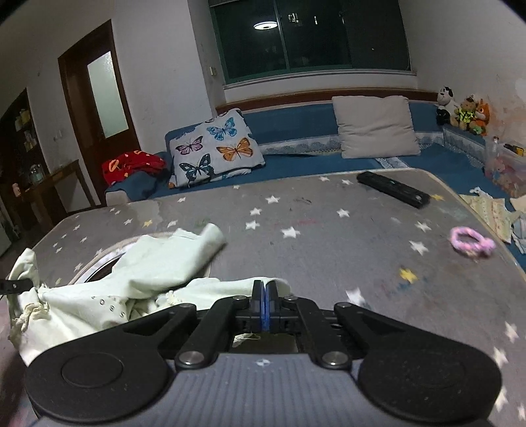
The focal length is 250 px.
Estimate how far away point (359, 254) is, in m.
0.308
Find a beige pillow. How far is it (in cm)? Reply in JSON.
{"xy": [375, 126], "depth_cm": 146.4}
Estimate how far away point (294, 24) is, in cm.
184.1
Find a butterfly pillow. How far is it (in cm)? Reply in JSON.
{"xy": [222, 148], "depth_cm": 158.0}
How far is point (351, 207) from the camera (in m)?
0.412
